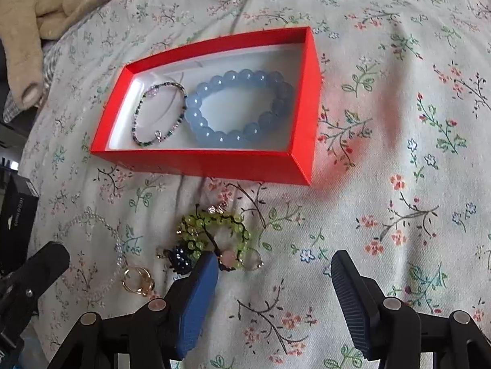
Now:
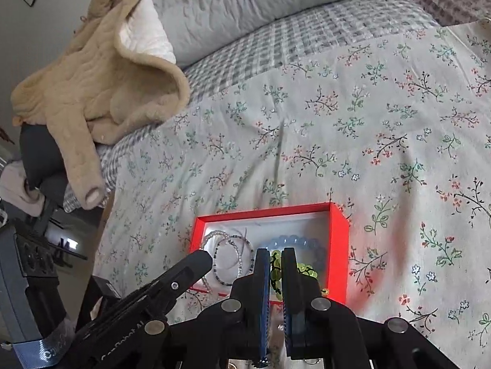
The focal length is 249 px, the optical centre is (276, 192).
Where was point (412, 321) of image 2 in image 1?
[406, 217]
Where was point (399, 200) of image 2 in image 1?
[388, 66]
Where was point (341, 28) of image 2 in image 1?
out of view
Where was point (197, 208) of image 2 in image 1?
hidden
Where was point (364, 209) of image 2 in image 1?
[342, 68]
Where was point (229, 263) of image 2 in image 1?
[154, 118]
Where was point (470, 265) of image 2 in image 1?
[477, 160]
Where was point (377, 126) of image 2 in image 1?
[363, 3]
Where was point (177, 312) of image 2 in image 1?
[85, 197]
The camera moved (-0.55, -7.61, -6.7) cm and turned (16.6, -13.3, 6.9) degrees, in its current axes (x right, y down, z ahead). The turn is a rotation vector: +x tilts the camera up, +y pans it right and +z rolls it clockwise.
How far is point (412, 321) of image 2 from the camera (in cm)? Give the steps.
Match in image 1: (406, 217)
Lens distortion: too large to triangulate
Estimated depth ≈ 18.2 cm
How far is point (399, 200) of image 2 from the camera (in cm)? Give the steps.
Match in image 1: (388, 66)
Lens distortion: too large to triangulate
Estimated depth ≈ 24.1 cm
